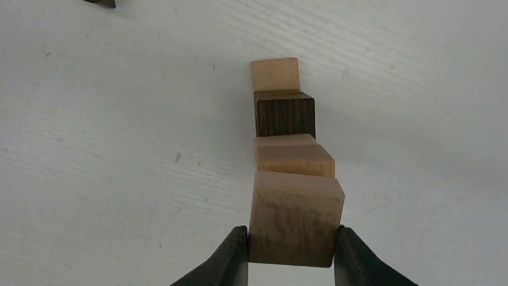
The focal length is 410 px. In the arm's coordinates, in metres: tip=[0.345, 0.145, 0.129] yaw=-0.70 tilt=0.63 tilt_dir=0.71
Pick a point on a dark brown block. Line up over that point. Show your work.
Dark brown block: at (283, 112)
Where the gripper would land: (295, 226)
Offset right in the image ≈ 0.001 m
Offset up in the image ≈ 0.035 m
Image right, in the arm's axes = (cos(yaw), sin(yaw)) = (cos(-0.70), sin(-0.70)) = (0.765, -0.644)
Image up, in the arm's axes = (-sin(yaw), cos(yaw)) = (0.644, 0.765)
Move = offset right × image right + offset up × image up = 0.001 × (0.765, -0.644) + 0.035 × (0.644, 0.765) = (0.023, 0.026) m
Target = tip + move = (0.345, 0.145) + (0.023, 0.026) = (0.368, 0.171) m
Distance to move = √(0.023² + 0.026²) = 0.035 m
Lined up before moving (within 0.02 m)? 0.035 ≥ 0.02, so no
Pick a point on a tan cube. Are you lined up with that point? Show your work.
Tan cube: at (296, 209)
Where the gripper would land: (295, 226)
Offset right in the image ≈ 0.000 m
Offset up in the image ≈ 0.009 m
Image right, in the arm's axes = (cos(yaw), sin(yaw)) = (cos(-0.70), sin(-0.70)) = (0.765, -0.644)
Image up, in the arm's axes = (-sin(yaw), cos(yaw)) = (0.644, 0.765)
Move = offset right × image right + offset up × image up = 0.000 × (0.765, -0.644) + 0.009 × (0.644, 0.765) = (0.006, 0.007) m
Target = tip + move = (0.345, 0.145) + (0.006, 0.007) = (0.351, 0.152) m
Distance to move = √(0.006² + 0.007²) = 0.009 m
Lined up (within 0.02 m)? 0.009 < 0.02, so yes
